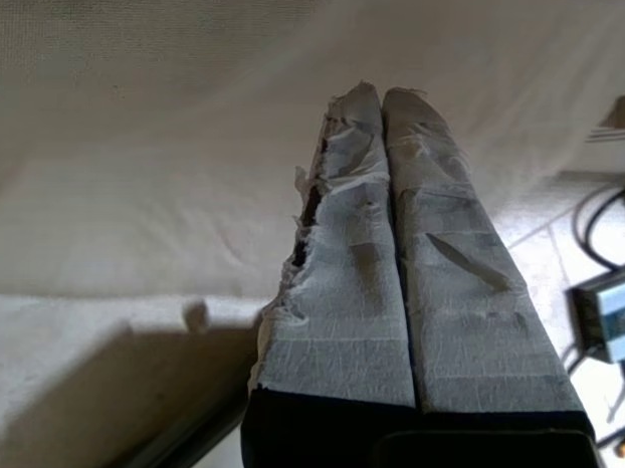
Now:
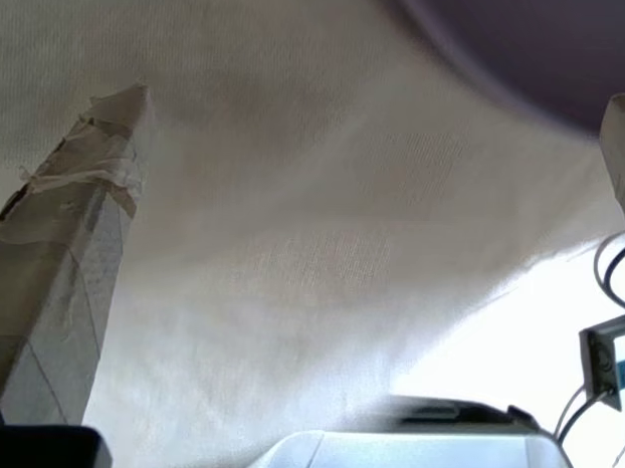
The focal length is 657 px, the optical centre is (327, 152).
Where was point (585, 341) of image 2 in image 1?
[571, 299]
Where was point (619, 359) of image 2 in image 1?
[604, 313]
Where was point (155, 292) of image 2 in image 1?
[185, 167]
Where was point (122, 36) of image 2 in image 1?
out of view
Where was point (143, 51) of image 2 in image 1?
out of view
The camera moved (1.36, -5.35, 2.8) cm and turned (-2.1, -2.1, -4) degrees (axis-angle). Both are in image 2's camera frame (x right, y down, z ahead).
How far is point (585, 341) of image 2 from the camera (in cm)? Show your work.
In image 1: (571, 299)
Lens distortion: small
Without the rotation = (571, 299) rotated by (2.1, 2.1, 4) degrees = (587, 293)
Disparity in y = 293 - 341 = -48 px
Pixels from centre = 293 - 152 = 141 px
Depth = (focal length * move down - pixels from centre * move ahead) / disparity = (657 * (-5.35) - 141 * 2.8) / (-48) = (-3514.95 - 394.8) / (-48) = -3909.75 / (-48) = 81.5 cm
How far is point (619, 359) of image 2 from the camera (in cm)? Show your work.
In image 1: (604, 313)
Lens distortion: small
Without the rotation = (604, 313) rotated by (2.1, 2.1, 4) degrees = (619, 310)
Disparity in y = 310 - 359 = -49 px
Pixels from centre = 310 - 152 = 158 px
Depth = (focal length * move down - pixels from centre * move ahead) / disparity = (657 * (-5.35) - 158 * 2.8) / (-49) = (-3514.95 - 442.4) / (-49) = -3957.35 / (-49) = 80.8 cm
